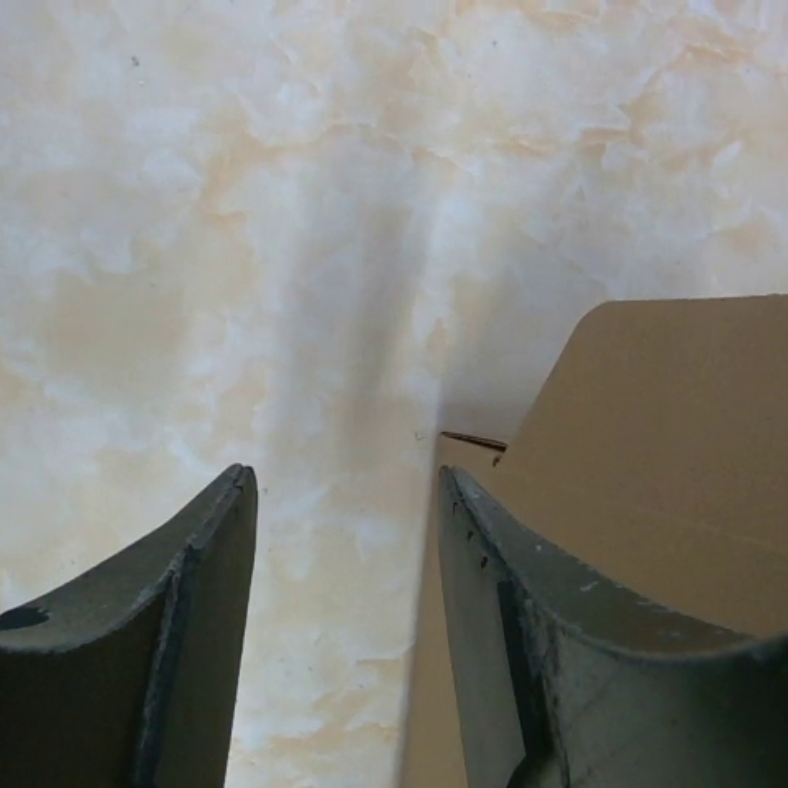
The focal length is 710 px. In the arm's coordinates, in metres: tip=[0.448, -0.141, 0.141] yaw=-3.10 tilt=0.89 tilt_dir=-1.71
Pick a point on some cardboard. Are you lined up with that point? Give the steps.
Cardboard: pixel (765, 455)
Spot straight below the gripper: (274, 447)
Gap right in the picture: about 0.079 m
Gap up in the picture: about 0.008 m
Picture right, in the arm's axes = (cos(yaw), sin(yaw)) = (cos(-3.10), sin(-3.10)) = (-0.999, -0.042)
Picture up, in the arm's axes = (-sin(yaw), cos(yaw)) = (0.042, -0.999)
Move = gap right * picture right + gap up * picture up = 0.079 * (-0.999, -0.042) + 0.008 * (0.042, -0.999) = (-0.079, -0.011) m
Target = tip + move = (0.448, -0.141) + (-0.079, -0.011) = (0.369, -0.152) m
Length of the move = sqrt((-0.079)^2 + (-0.011)^2) = 0.080 m
Lined up (within 0.02 m)? 0.080 >= 0.02, so no
